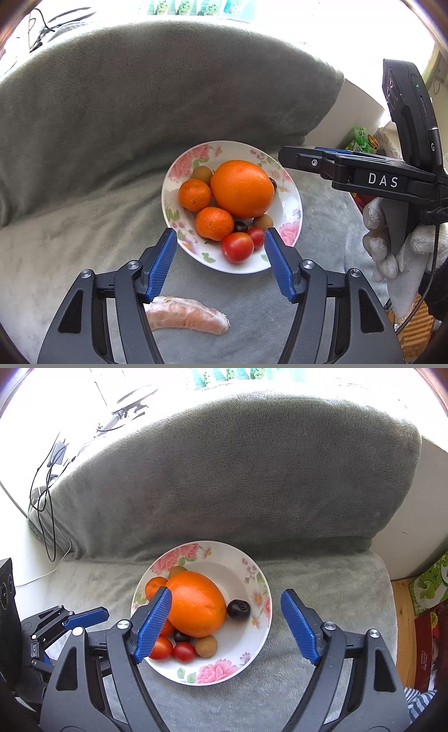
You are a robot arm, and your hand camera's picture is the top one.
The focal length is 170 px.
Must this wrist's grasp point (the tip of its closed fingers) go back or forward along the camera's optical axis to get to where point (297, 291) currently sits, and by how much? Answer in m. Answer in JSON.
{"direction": "back", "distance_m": 0.071}

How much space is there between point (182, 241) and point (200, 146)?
12.9 cm

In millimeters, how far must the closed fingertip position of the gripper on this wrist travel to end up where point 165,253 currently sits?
49

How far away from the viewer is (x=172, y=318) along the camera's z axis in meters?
0.126

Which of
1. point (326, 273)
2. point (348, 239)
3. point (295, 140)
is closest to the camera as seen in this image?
point (326, 273)

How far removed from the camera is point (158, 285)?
7.7cm

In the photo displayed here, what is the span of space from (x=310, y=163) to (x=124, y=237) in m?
0.203

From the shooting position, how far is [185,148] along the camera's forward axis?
235 mm

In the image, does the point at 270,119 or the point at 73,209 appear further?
the point at 270,119

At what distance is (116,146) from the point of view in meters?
0.178

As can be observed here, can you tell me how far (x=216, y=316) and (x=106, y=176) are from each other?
223mm

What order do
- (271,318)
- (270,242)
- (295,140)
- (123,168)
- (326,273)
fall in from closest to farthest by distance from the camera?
(326,273) → (270,242) → (271,318) → (123,168) → (295,140)

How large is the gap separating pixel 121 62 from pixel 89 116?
6.5cm

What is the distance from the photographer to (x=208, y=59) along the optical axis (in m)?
0.140

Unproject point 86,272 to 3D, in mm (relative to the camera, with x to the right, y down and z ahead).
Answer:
(-71, 46, 62)

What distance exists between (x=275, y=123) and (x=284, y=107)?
32mm

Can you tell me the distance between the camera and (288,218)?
0.210 metres

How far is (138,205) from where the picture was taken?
0.640ft

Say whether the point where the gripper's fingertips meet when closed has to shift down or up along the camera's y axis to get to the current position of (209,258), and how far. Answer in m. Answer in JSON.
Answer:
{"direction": "down", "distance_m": 0.037}

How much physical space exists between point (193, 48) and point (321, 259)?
1.015ft

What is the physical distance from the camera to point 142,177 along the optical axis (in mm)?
228

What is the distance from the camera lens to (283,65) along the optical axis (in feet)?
0.570

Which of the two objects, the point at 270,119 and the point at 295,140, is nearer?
the point at 270,119

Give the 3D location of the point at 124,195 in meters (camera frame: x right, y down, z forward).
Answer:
(-0.124, 0.013, 0.199)

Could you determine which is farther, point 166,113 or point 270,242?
point 166,113

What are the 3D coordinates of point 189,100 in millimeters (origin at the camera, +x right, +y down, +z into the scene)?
(-36, -96, 176)

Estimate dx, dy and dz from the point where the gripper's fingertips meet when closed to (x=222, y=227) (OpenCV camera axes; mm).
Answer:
(2, 7, 37)
